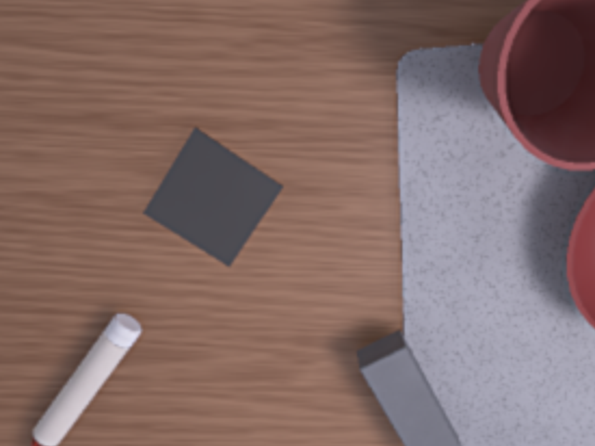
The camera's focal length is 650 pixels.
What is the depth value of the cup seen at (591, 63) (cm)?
34.4 cm
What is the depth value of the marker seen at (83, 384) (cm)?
38.9 cm
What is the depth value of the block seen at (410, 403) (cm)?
37.9 cm
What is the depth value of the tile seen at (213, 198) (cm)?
37.5 cm
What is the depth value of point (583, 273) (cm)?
37.1 cm
